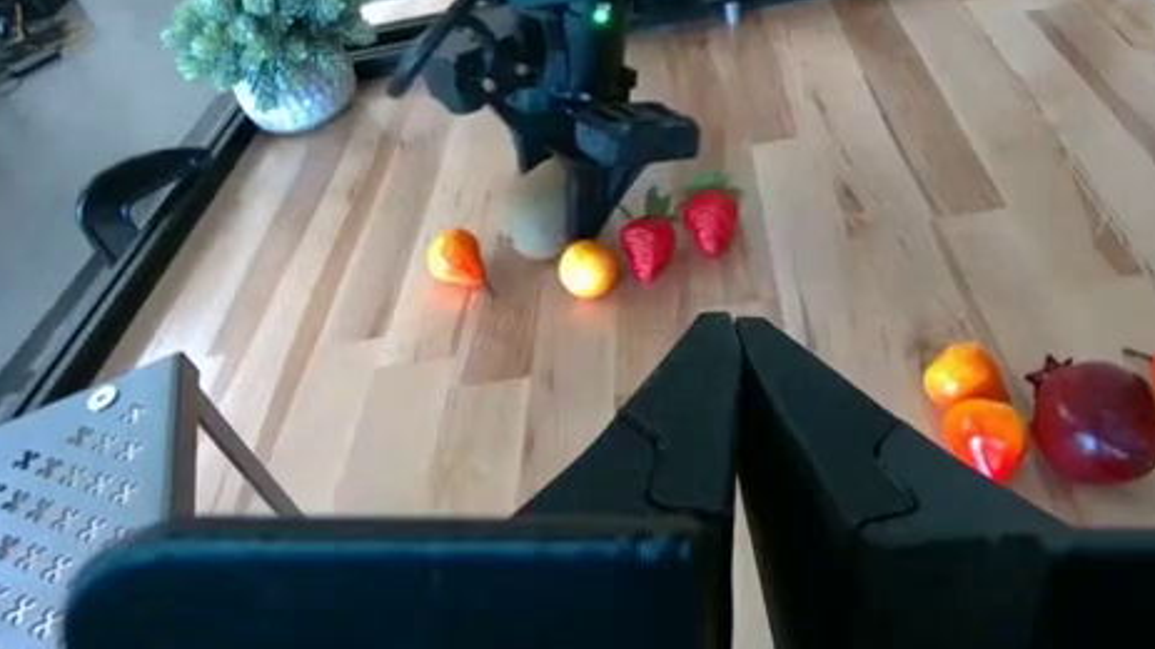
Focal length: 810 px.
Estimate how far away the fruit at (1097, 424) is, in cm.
30.4
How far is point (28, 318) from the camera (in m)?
2.066
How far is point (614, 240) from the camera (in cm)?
49.0
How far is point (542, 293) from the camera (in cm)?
46.6
